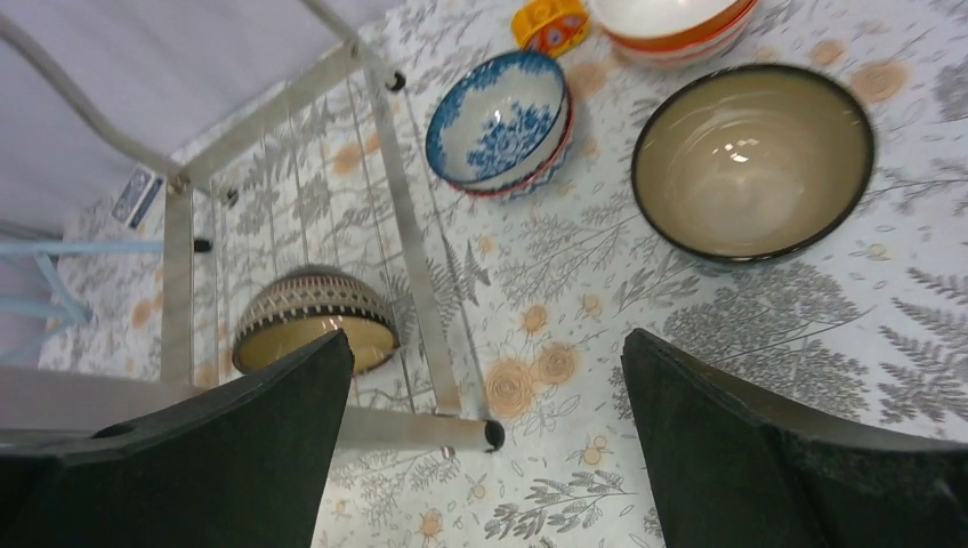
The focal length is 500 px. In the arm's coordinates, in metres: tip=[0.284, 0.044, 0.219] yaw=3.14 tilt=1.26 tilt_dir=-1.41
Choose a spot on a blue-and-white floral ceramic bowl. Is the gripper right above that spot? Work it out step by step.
Blue-and-white floral ceramic bowl: pixel (495, 130)
Where the gripper would land: (638, 403)
Offset right in the image ~ -0.086 m
Offset up in the image ~ 0.225 m
Image right, in the arm's axes = (cos(yaw), sin(yaw)) = (cos(3.14), sin(3.14)) = (-1.000, 0.002)
Image up, in the arm's axes = (-sin(yaw), cos(yaw)) = (-0.002, -1.000)
Move = offset right * image right + offset up * image up = -0.086 * (-1.000, 0.002) + 0.225 * (-0.002, -1.000) = (0.086, -0.225) m
Goal = tip + move = (0.284, 0.044) + (0.086, -0.225) = (0.370, -0.181) m
Length of the move = sqrt(0.086**2 + (-0.225)**2) = 0.241 m
Lined up (within 0.02 m)? 0.241 >= 0.02, so no
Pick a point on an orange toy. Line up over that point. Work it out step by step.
Orange toy: pixel (549, 23)
Where the gripper would land: (638, 403)
Offset right in the image ~ -0.029 m
Offset up in the image ~ 0.303 m
Image right, in the arm's axes = (cos(yaw), sin(yaw)) = (cos(3.14), sin(3.14)) = (-1.000, 0.002)
Image up, in the arm's axes = (-sin(yaw), cos(yaw)) = (-0.002, -1.000)
Move = offset right * image right + offset up * image up = -0.029 * (-1.000, 0.002) + 0.303 * (-0.002, -1.000) = (0.028, -0.303) m
Goal = tip + move = (0.284, 0.044) + (0.028, -0.303) = (0.312, -0.259) m
Length of the move = sqrt(0.028**2 + (-0.303)**2) = 0.304 m
Lined up already (within 0.02 m)? 0.304 >= 0.02, so no
